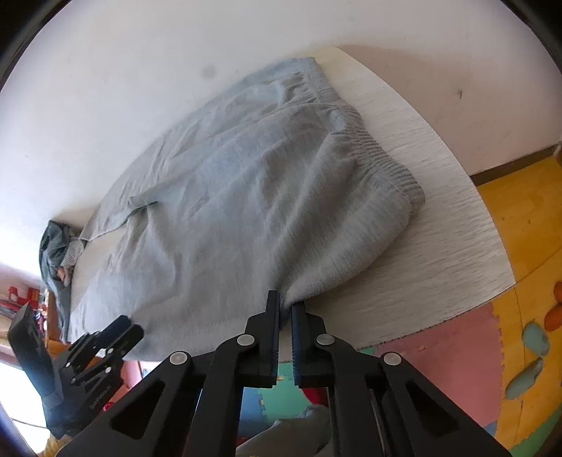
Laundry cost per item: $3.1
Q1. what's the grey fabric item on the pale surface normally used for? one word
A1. Wearing

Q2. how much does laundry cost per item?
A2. $3.1 per item

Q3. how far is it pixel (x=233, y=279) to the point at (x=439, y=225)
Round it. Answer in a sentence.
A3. Pixel (x=233, y=279) and the point at (x=439, y=225) sit about 0.14 meters from each other.

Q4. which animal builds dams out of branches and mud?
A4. Beavers build dams out of branches and mud.

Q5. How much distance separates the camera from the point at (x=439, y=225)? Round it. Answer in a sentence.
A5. The point at (x=439, y=225) appears at a camera distance of 0.11 meters.

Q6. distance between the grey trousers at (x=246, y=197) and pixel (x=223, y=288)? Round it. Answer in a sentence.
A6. distance from the grey trousers at (x=246, y=197) to pixel (x=223, y=288) is roughly 0.07 meters

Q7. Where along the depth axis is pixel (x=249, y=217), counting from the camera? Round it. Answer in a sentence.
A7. The camera is separated from pixel (x=249, y=217) by 0.16 meters.

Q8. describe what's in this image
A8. A grey garment lies on a pale flat surface above a brightly coloured floor, with black gripper fingers in front and another black gripper at the left.

